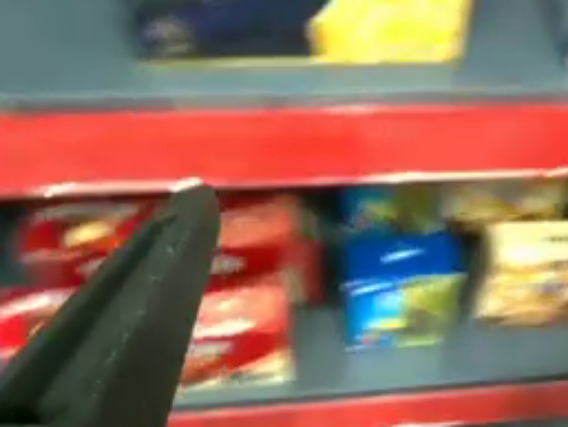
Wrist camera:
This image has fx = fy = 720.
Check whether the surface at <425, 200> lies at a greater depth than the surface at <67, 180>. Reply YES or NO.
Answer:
YES
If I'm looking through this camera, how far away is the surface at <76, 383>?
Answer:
~0.085 meters
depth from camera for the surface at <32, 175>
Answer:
~0.381 meters
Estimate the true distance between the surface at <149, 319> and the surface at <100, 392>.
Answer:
~0.015 meters
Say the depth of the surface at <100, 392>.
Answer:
~0.083 meters
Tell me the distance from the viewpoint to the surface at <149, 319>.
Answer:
~0.097 meters
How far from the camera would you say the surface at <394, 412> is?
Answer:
~0.702 meters
